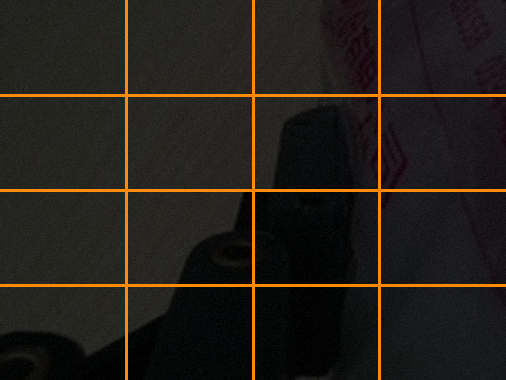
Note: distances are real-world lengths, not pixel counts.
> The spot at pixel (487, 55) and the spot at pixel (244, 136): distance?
0.162 metres
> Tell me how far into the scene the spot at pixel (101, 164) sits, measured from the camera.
0.289 metres
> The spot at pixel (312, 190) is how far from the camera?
0.092 metres
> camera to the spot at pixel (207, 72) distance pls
0.271 metres
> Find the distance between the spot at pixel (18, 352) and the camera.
0.068 metres
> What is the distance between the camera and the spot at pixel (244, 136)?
0.237 metres
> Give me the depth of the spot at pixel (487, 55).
0.079 metres
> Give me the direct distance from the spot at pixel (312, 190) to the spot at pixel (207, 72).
0.188 metres
